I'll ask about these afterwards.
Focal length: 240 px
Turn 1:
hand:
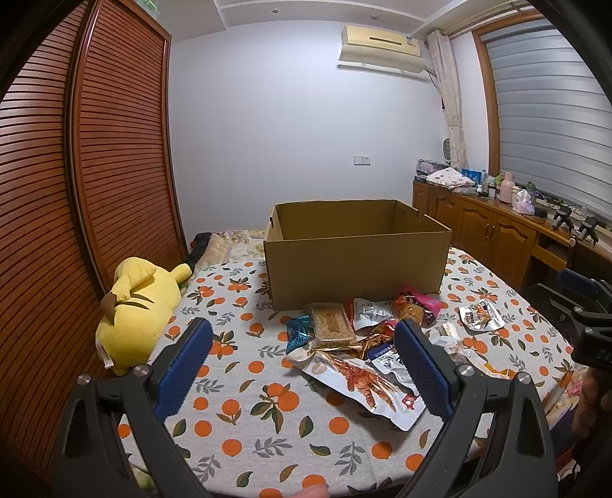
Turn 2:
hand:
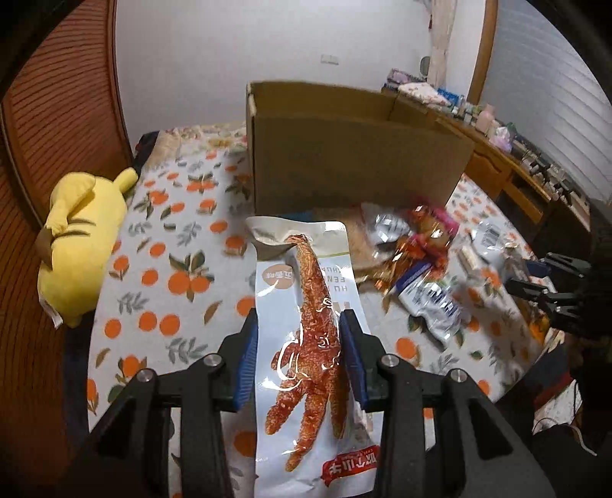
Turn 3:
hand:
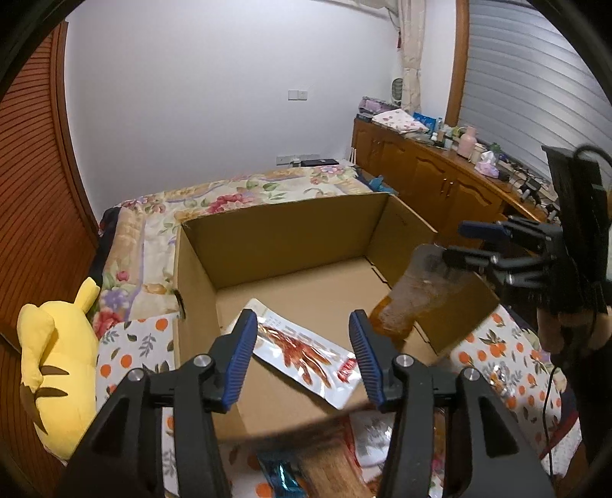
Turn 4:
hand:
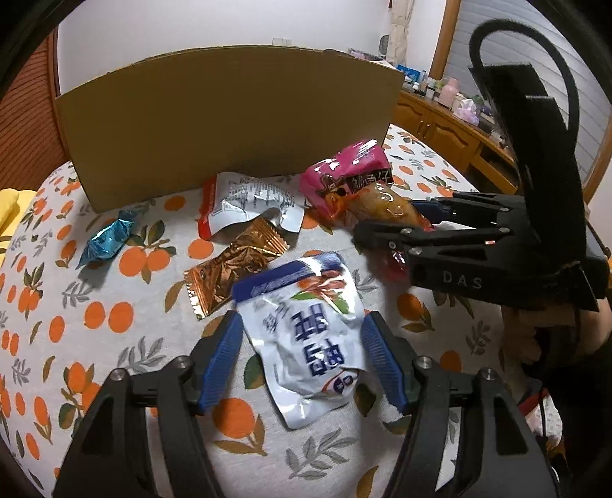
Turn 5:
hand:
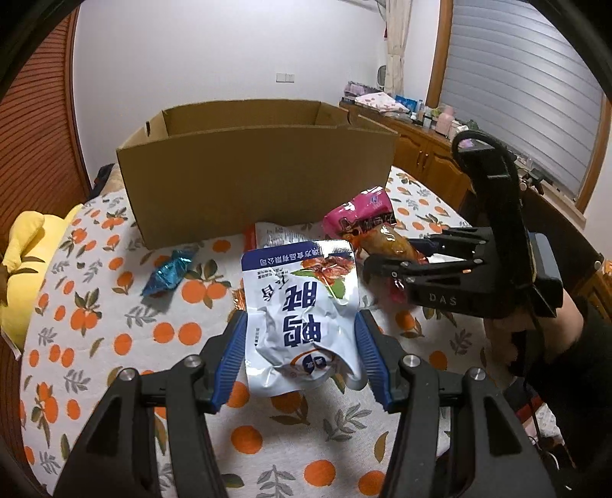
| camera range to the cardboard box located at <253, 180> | 21.8 cm |
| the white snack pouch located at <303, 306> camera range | 11.4 cm |
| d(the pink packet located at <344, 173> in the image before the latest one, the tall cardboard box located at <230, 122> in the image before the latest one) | 9.7 cm |
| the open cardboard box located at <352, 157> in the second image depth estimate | 22.9 cm |
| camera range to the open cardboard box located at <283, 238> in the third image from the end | 32.0 cm |
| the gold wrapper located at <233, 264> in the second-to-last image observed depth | 13.0 cm |
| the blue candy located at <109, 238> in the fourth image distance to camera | 12.6 cm |
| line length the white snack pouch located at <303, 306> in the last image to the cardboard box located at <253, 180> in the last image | 15.1 cm |
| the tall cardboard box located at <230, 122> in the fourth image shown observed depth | 15.4 cm |
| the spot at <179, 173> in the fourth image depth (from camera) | 17.0 cm |
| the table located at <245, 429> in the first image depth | 18.5 cm |
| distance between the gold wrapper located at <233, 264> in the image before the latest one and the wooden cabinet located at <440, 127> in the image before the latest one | 147.8 cm |
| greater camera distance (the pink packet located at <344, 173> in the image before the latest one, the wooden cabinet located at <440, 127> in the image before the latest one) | The wooden cabinet |
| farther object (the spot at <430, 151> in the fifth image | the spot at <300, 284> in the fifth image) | The spot at <430, 151> in the fifth image |
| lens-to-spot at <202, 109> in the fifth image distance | 32.1 cm |
